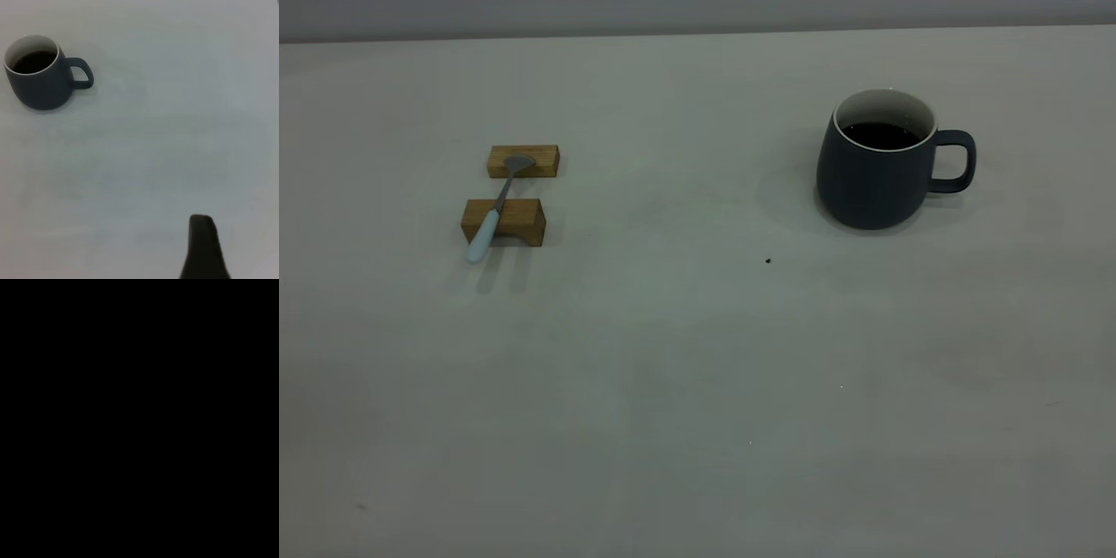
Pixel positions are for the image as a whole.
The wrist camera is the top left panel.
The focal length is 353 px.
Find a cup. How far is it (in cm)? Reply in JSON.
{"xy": [37, 87], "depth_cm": 52.8}
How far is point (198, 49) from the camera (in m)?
0.64
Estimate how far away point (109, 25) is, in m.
0.66
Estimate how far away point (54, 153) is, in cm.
53.6
